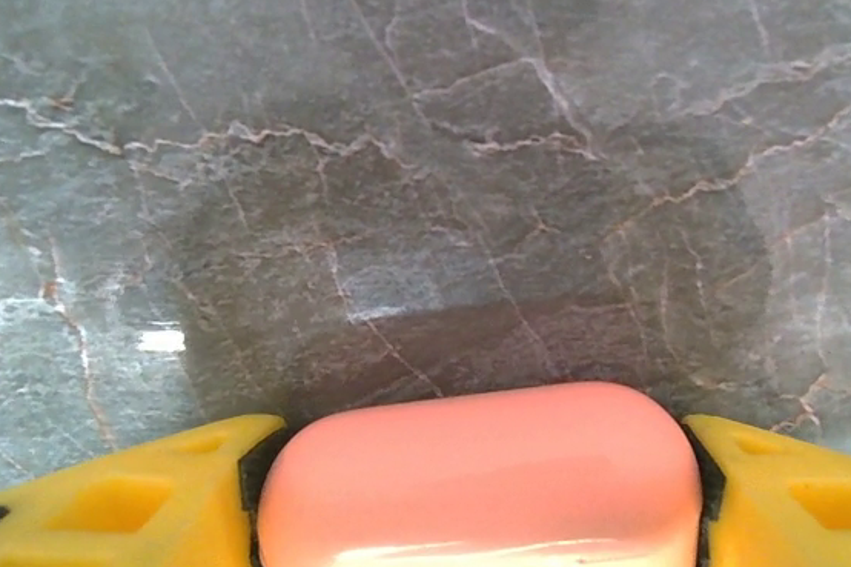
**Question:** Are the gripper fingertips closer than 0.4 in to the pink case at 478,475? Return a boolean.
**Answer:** false

